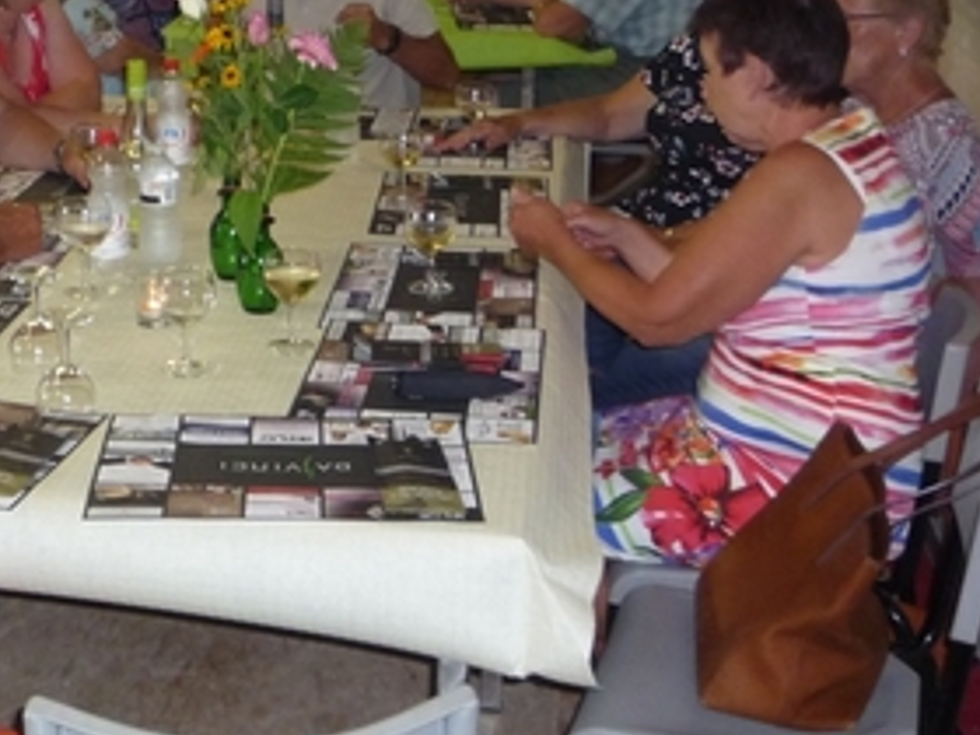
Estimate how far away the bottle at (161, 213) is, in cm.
284.8
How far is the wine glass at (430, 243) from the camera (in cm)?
270.6
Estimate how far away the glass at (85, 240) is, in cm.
270.5
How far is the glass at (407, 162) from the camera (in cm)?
317.3
